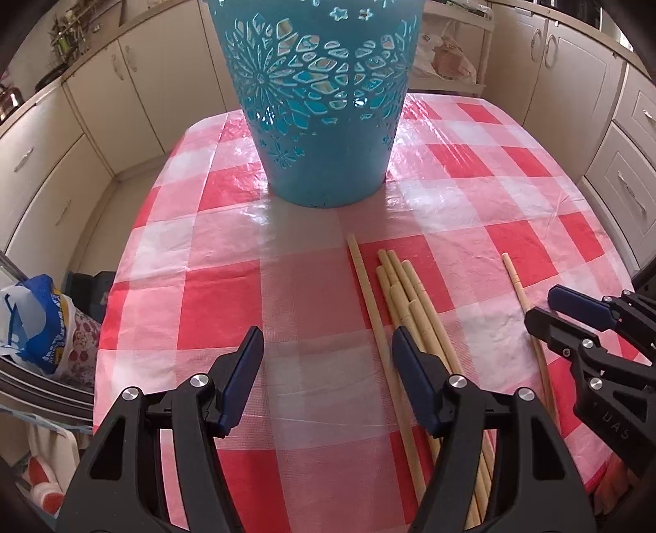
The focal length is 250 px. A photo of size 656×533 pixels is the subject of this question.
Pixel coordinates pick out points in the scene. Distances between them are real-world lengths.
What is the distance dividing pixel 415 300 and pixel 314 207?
0.097m

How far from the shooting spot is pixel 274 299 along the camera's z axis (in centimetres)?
14.4

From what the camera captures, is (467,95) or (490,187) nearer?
(490,187)

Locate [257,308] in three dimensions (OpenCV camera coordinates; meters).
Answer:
(-0.040, 0.024, 0.142)

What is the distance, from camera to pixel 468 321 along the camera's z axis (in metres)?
0.129

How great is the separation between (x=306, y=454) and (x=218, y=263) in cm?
12.8

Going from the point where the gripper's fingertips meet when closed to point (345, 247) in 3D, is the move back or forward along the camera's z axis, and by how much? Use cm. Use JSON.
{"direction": "forward", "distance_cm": 3.2}

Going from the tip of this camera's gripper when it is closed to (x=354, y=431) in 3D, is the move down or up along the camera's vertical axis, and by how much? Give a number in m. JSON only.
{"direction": "down", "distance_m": 0.045}

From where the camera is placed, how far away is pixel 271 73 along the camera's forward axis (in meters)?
0.094

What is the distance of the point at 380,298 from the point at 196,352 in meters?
0.111

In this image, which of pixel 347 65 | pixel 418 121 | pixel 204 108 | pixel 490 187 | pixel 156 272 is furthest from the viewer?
pixel 204 108

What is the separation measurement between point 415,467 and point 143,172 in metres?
1.482

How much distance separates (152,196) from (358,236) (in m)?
0.208

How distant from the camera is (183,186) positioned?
20.8cm

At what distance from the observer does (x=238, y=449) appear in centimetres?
9.7

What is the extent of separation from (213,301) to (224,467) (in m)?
0.099

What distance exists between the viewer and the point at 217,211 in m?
0.186

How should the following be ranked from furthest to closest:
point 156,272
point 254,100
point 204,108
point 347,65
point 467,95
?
point 204,108 > point 467,95 > point 156,272 > point 254,100 > point 347,65

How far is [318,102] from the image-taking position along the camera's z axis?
0.106 metres

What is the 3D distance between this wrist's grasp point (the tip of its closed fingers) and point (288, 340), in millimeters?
21

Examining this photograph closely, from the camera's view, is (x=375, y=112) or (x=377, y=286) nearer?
(x=375, y=112)

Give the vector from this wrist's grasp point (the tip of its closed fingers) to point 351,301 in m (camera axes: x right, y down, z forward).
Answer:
(0.015, -0.015, 0.011)

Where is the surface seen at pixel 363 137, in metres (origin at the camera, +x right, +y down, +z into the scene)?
(0.022, -0.075, 0.132)

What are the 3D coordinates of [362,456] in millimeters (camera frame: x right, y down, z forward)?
(18, 91, 95)

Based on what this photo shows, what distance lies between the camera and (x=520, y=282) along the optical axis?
0.139 metres

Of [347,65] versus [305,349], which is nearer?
[347,65]

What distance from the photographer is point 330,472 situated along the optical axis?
9.1 cm
